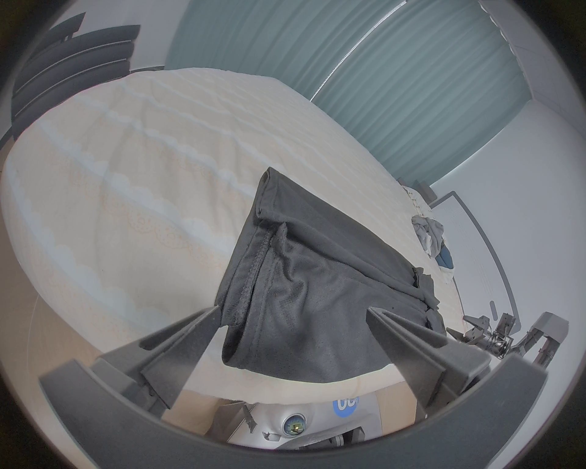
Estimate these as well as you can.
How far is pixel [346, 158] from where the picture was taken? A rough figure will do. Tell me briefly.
The estimated depth of pixel [346, 158] from the camera is 19 inches.
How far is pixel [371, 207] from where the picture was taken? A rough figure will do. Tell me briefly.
The estimated depth of pixel [371, 207] from the camera is 15 inches.
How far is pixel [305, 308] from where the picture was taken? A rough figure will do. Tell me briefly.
The estimated depth of pixel [305, 308] from the camera is 5 inches.
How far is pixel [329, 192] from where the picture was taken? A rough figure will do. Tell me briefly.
The estimated depth of pixel [329, 192] from the camera is 11 inches.
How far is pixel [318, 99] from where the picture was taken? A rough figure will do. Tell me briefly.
The estimated depth of pixel [318, 99] from the camera is 44 inches.
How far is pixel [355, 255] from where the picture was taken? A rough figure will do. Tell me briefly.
The estimated depth of pixel [355, 255] from the camera is 8 inches.
